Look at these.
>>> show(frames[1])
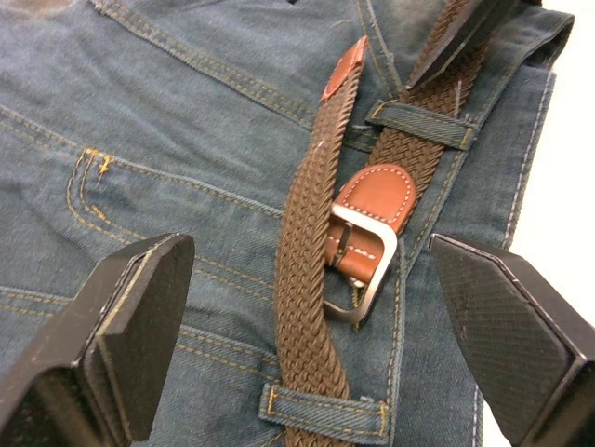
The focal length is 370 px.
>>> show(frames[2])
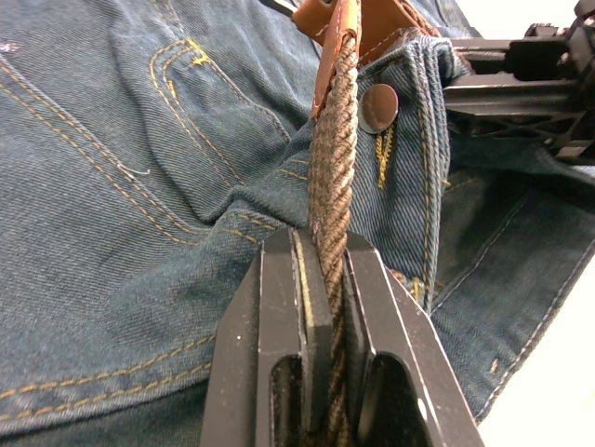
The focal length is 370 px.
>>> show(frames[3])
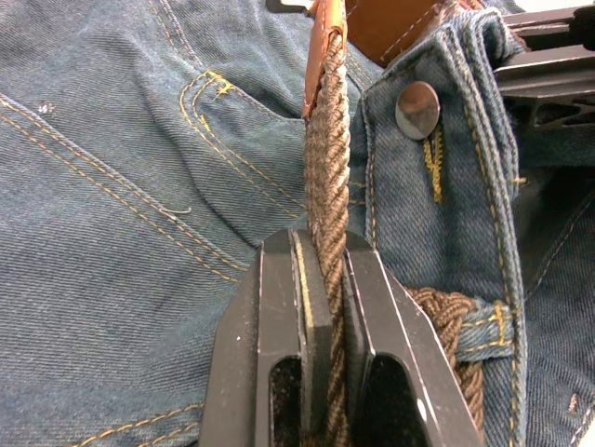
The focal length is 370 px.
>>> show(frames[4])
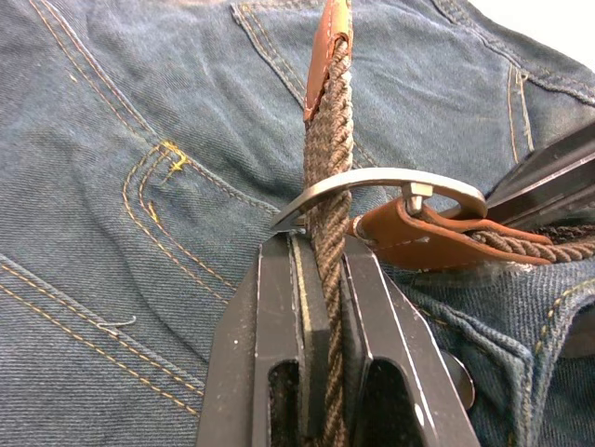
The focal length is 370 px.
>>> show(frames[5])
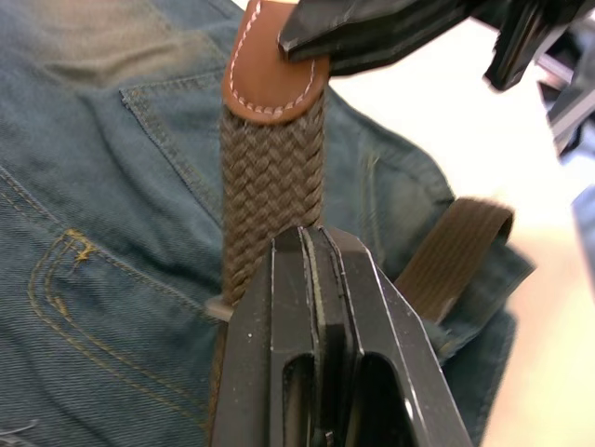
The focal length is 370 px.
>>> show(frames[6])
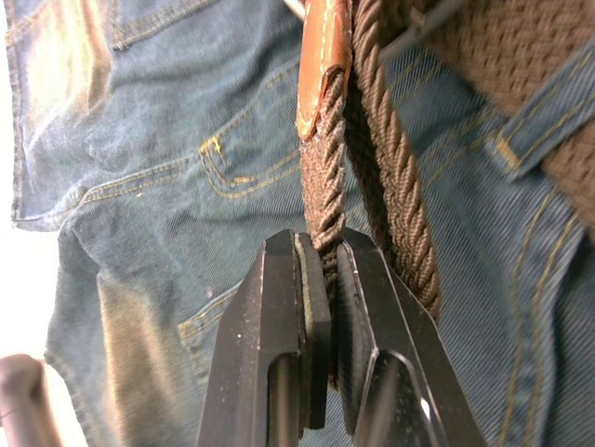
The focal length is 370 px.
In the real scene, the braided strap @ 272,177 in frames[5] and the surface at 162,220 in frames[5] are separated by 4 in, point to point.
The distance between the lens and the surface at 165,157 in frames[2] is 6 in.
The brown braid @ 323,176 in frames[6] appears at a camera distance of 3 in.
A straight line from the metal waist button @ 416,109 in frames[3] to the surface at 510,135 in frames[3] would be 1 in long.
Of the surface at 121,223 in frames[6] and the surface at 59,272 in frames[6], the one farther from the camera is the surface at 59,272 in frames[6].
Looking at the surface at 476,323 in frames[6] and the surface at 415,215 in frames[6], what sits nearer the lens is the surface at 415,215 in frames[6].
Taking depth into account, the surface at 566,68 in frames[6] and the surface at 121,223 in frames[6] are 9 in apart.
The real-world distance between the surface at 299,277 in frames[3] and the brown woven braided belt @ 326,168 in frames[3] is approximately 1 in.
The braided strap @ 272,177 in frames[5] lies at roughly 4 in from the camera.
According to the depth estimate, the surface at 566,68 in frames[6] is 3 in from the camera.
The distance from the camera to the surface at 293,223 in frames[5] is 4 in.
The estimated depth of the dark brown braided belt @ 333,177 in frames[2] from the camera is 3 in.
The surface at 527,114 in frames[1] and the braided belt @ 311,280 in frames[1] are 5 in apart.
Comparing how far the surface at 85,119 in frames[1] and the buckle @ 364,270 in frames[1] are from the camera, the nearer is the buckle @ 364,270 in frames[1].
